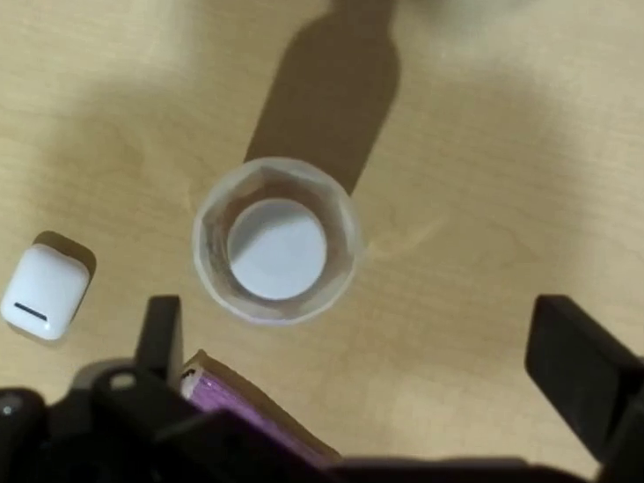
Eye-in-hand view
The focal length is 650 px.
**Question:** Which lies at the greater depth: the surface at (x=545, y=347) or the surface at (x=403, y=145)?
**Answer:** The surface at (x=403, y=145)

**Question:** For this photo, is the small white case at (x=46, y=292) or the surface at (x=231, y=241) closer to the camera?
**Answer:** The surface at (x=231, y=241)

**Question:** Estimate the distance from the camera to the surface at (x=624, y=337). (Unit: cm)
**Answer:** 41.7cm

**Question:** depth from camera for the surface at (x=69, y=10)
(Unit: cm)
**Answer:** 38.6cm

